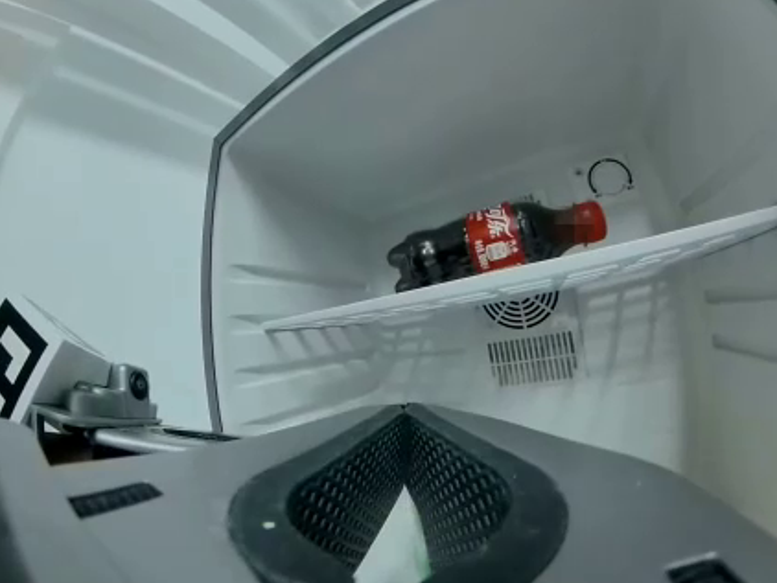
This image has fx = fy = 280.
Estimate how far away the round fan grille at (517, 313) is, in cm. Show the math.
Real span ≈ 6.4 cm
Endpoints: (491, 319), (554, 307)
Span in the image = √((554 - 491)² + (319 - 307)²) = 64 px
Depth = focal length × real span / span in the image = 280 × 6.4 / 64 = 28.0 cm
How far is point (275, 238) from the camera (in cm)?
23.7
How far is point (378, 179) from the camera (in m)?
0.289
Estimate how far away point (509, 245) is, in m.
0.172
